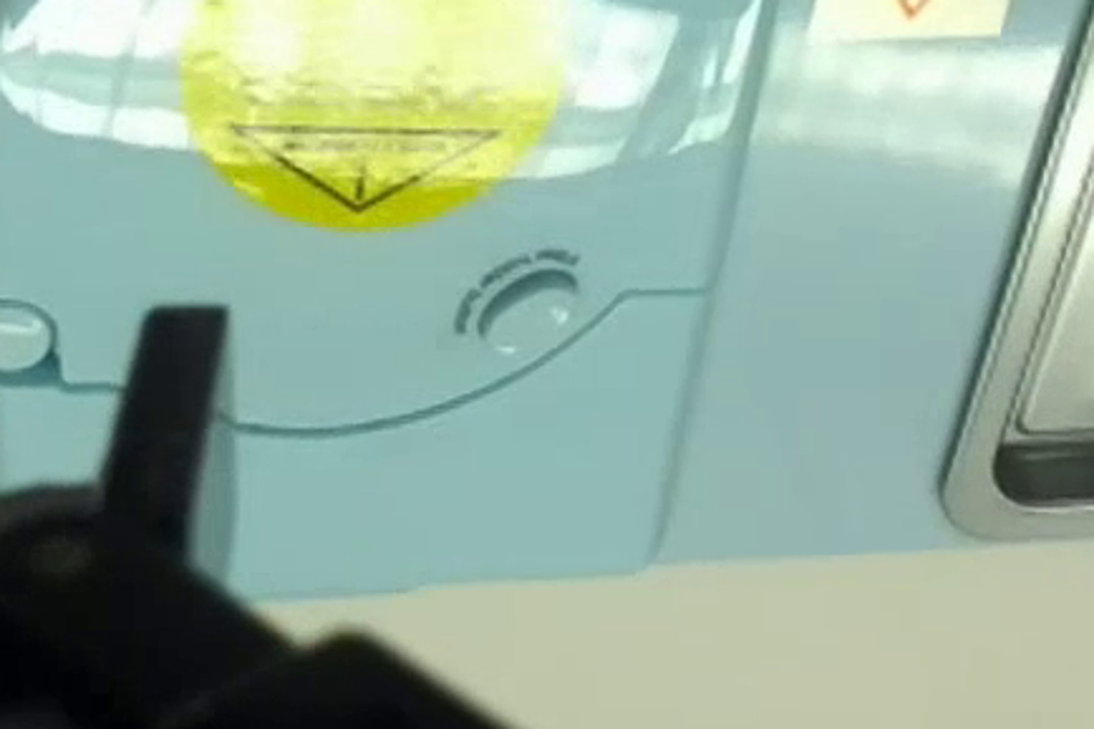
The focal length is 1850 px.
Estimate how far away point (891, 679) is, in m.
0.72
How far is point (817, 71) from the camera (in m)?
0.33
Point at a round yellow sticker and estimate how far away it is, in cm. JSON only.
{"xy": [371, 34], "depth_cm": 30.4}
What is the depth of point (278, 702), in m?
0.09
